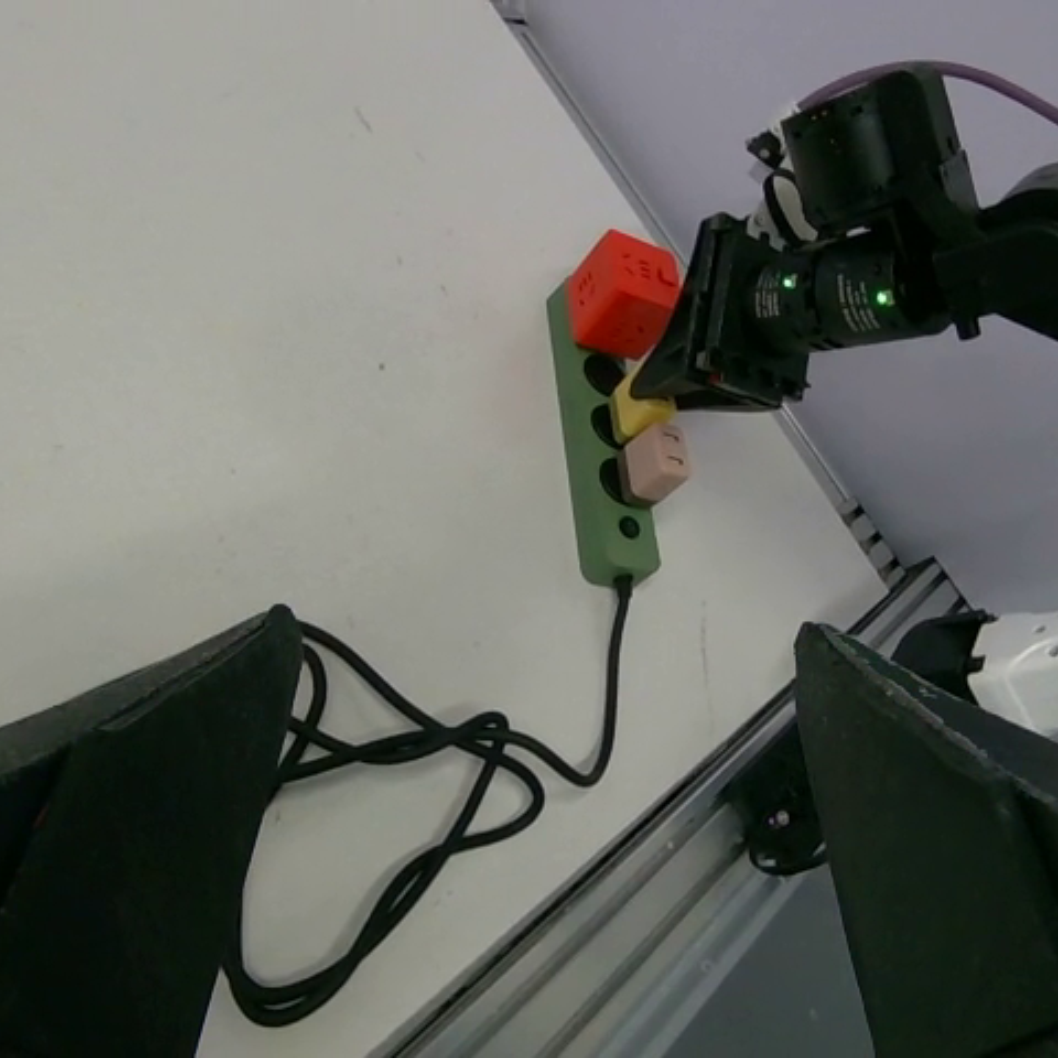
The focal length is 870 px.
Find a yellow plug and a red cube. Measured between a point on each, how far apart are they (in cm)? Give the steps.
Yellow plug: at (633, 417), depth ~ 57.5 cm
Red cube: at (622, 292), depth ~ 57.6 cm
Difference across the image ~ 8.4 cm
Depth difference = 57.6 - 57.5 = 0.1 cm
Total distance = sqrt(difference across the image**2 + depth difference**2) = sqrt(8.4**2 + 0.1**2) = 8.4 cm
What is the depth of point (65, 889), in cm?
8.2
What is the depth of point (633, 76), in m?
0.853
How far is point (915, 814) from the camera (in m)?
0.096
